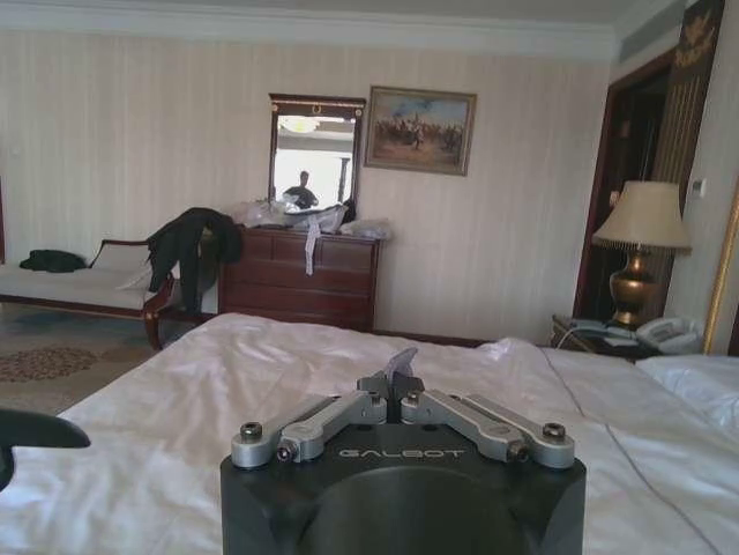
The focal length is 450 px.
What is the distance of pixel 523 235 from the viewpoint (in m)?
3.59

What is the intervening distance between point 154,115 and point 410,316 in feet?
8.81

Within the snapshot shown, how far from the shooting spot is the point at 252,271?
332.2 centimetres

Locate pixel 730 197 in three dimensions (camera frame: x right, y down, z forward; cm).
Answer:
(162.2, -37.4, 198.0)

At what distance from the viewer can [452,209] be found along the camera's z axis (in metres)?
3.61

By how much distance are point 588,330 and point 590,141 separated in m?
1.91

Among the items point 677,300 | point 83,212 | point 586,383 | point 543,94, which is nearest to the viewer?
point 586,383

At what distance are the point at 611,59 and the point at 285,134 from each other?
2.51 metres

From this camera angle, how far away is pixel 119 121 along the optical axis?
12.218 feet

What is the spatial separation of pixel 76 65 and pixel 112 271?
1714 mm

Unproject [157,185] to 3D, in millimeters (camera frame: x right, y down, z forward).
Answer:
(-1733, -807, 3781)

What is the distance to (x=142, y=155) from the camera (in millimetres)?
3753

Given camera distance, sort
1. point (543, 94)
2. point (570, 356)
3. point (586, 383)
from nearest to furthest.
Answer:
point (586, 383) → point (570, 356) → point (543, 94)

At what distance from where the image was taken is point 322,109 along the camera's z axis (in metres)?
3.51

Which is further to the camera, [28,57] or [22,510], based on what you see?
[28,57]

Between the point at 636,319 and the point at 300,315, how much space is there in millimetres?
2131

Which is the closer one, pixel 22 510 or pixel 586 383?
pixel 22 510

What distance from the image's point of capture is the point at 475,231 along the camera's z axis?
3.62 meters

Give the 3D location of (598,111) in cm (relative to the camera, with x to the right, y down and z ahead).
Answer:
(177.5, -128.5, 338.5)

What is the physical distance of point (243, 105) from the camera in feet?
11.86

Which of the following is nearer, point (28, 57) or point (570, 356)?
point (570, 356)

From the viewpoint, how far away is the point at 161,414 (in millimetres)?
1016

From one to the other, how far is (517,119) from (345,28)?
149.8 centimetres
